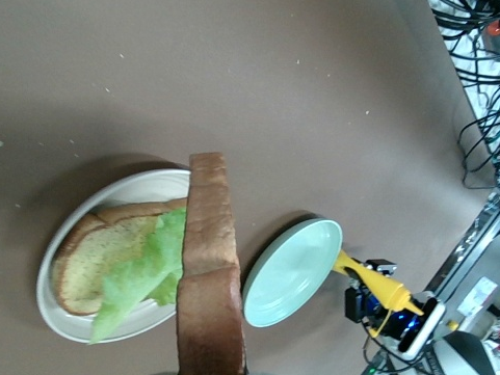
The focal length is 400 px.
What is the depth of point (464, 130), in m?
0.81
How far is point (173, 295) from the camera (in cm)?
40.3
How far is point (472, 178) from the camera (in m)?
1.04
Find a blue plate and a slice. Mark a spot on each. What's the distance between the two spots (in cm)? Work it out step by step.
Blue plate: pixel (295, 264), depth ≈ 62.8 cm
Slice: pixel (210, 335), depth ≈ 12.0 cm
Gap in the image plane ≈ 10.7 cm
Depth gap = 62.8 - 12.0 = 50.8 cm
Straight-line distance = √(gap in the image plane² + depth gap²) = √(10.7² + 50.8²) = 51.9 cm
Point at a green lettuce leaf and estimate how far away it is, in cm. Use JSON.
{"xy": [136, 279], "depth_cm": 34.3}
